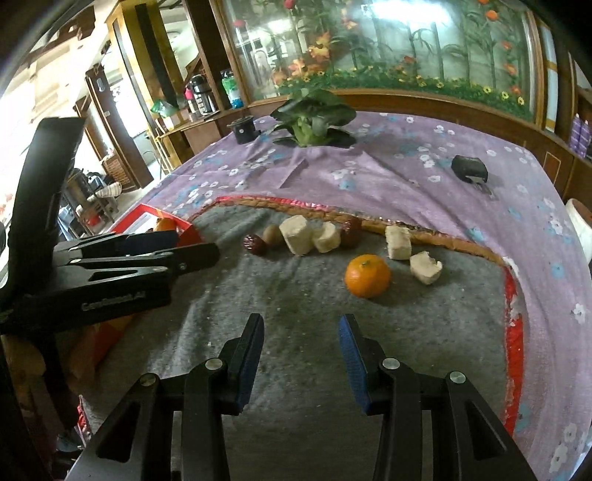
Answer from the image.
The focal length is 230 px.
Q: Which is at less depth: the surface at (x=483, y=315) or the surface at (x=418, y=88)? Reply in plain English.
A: Closer: the surface at (x=483, y=315)
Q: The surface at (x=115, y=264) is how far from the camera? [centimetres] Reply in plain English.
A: It's roughly 9.5 cm from the lens.
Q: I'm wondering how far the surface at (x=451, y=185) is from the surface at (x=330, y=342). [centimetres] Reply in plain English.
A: It comes to 25.5 cm.
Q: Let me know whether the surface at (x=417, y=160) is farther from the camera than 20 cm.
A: Yep
